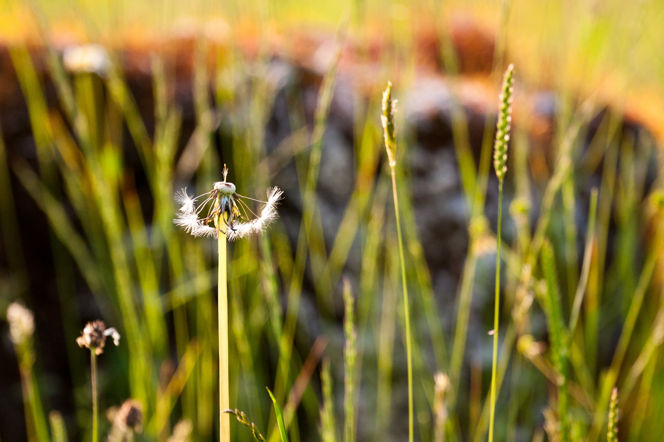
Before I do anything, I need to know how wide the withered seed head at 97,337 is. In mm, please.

15 mm

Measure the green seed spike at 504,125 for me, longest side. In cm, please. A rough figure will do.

4 cm

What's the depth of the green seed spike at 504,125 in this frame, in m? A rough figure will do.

0.18 m

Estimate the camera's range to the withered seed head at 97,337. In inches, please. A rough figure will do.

7 in

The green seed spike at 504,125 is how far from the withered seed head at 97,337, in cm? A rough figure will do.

16 cm

